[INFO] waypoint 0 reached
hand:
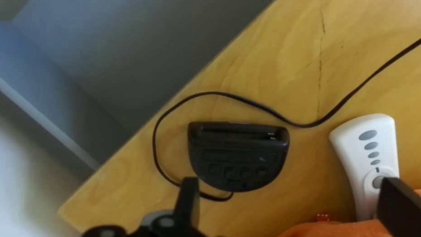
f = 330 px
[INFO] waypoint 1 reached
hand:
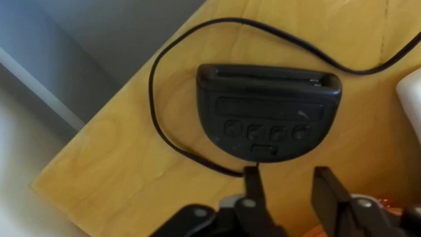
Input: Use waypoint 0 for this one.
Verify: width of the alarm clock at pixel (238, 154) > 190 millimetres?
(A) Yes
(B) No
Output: B
